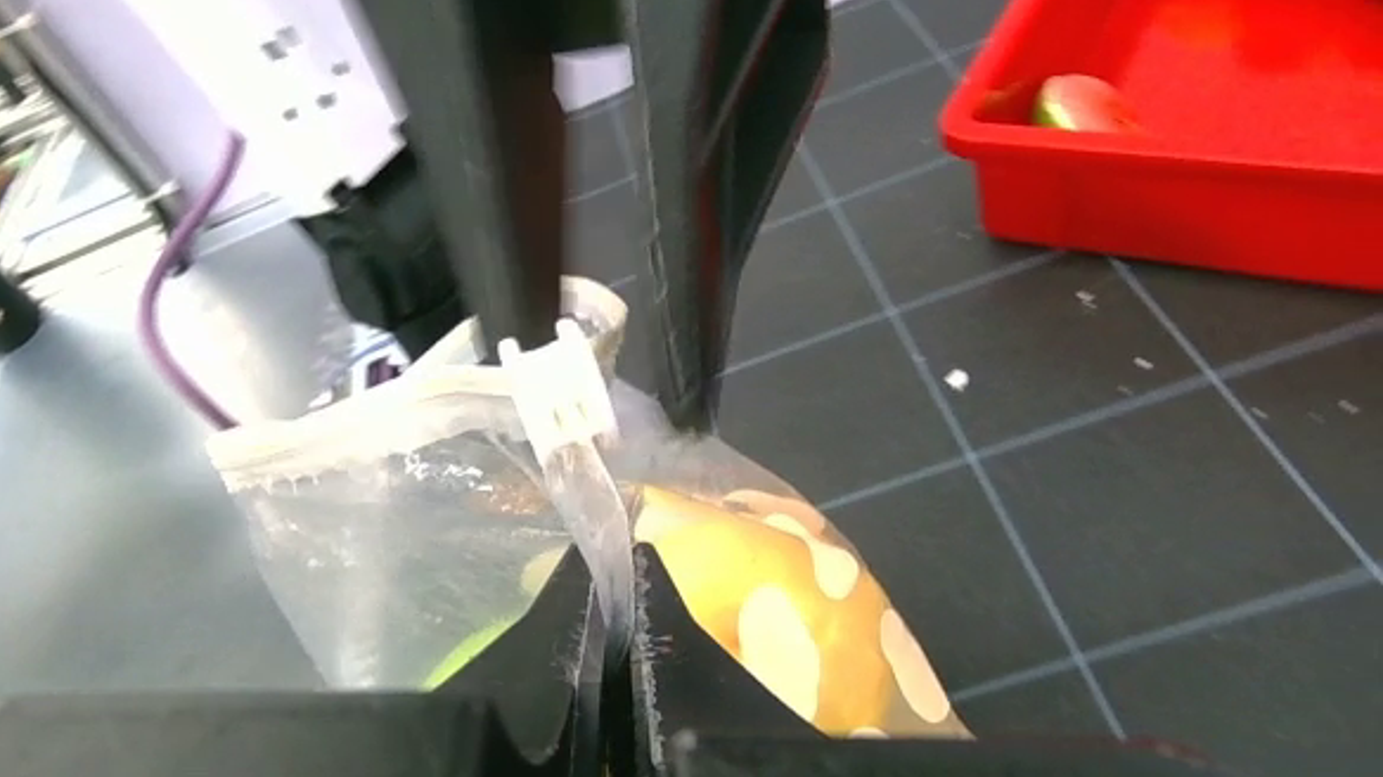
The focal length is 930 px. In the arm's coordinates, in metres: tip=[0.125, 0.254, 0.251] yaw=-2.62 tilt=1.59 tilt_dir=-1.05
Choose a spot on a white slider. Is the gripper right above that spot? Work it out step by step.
White slider: at (562, 396)
Going straight down, the gripper lands at: (611, 565)
Offset right in the picture ≈ 0.002 m
Offset up in the picture ≈ 0.012 m
Picture right, in the arm's axes = (cos(yaw), sin(yaw)) = (cos(-2.62), sin(-2.62)) = (-0.867, -0.498)
Picture up, in the arm's axes = (-sin(yaw), cos(yaw)) = (0.498, -0.867)
Move = offset right * picture right + offset up * picture up = 0.002 * (-0.867, -0.498) + 0.012 * (0.498, -0.867) = (0.004, -0.011) m
New position = tip + move = (0.125, 0.254) + (0.004, -0.011) = (0.129, 0.243) m
Length of the move = sqrt(0.004^2 + (-0.011)^2) = 0.012 m
Lined up (within 0.02 m)? 0.012 < 0.02, so yes
